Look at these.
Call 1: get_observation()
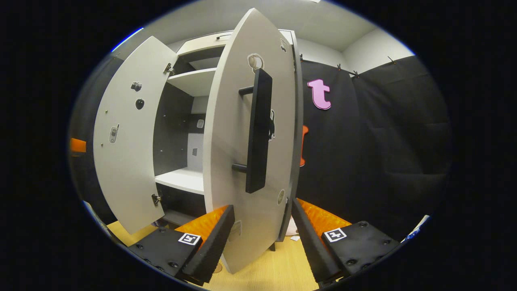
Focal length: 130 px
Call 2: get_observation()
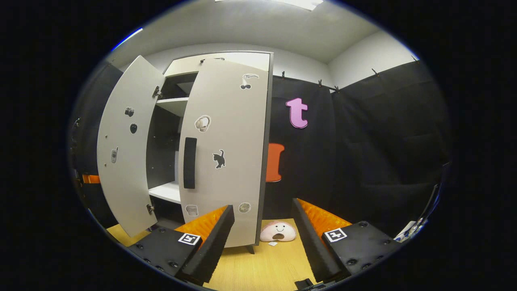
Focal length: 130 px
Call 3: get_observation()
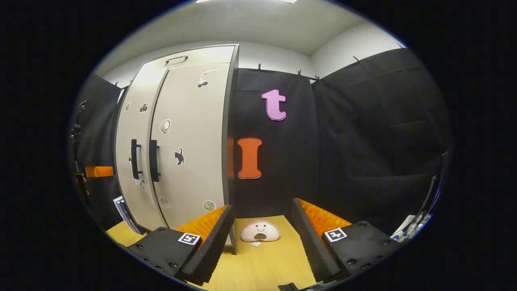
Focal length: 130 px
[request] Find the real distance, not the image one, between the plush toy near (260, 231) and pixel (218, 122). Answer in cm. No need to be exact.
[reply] 67 cm
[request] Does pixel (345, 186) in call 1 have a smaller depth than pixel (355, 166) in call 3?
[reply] No
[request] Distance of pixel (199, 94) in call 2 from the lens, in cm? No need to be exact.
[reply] 36 cm
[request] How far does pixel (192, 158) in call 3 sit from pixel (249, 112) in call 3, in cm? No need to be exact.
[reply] 72 cm
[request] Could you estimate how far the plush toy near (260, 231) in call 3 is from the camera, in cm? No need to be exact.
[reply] 59 cm
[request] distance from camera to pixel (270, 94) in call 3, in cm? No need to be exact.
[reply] 102 cm
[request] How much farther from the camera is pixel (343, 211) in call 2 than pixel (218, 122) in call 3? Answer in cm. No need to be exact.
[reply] 44 cm
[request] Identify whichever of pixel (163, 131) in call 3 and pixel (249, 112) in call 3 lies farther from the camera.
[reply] Pixel (249, 112) in call 3
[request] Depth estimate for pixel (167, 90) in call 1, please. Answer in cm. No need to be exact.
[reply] 40 cm
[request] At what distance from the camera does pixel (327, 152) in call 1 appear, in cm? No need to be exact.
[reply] 85 cm
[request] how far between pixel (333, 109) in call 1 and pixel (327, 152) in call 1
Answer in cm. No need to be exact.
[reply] 39 cm
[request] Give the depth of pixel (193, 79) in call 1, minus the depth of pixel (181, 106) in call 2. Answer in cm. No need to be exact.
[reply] -12 cm
